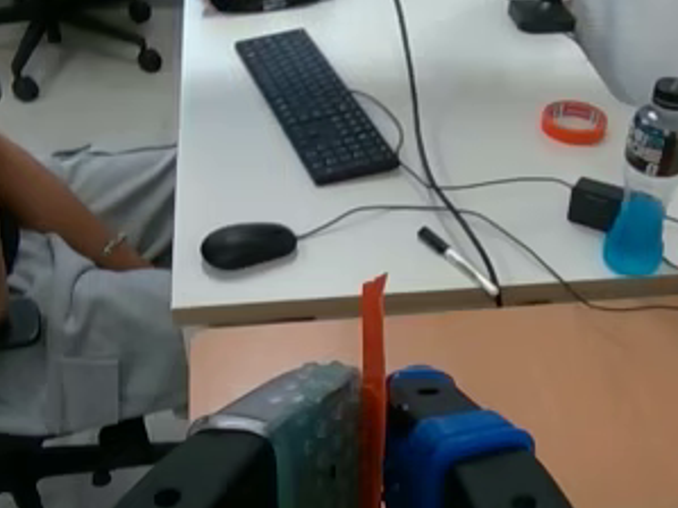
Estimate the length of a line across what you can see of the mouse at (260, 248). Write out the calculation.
True size ≈ 9.9 cm
Edge pixels: (202, 248), (295, 248)
Size in pixels = 295 − 202 = 93 px
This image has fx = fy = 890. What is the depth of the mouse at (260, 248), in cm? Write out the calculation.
Depth = focal length × true size ÷ size in pixels = 890 × 9.9 ÷ 93 = 94.7 cm
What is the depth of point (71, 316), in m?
1.097
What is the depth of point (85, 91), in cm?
256.9
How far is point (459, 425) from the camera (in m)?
0.106
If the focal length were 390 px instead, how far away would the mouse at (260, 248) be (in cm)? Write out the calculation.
Depth = focal length × true size ÷ size in pixels = 390 × 9.9 ÷ 93 = 41.5 cm
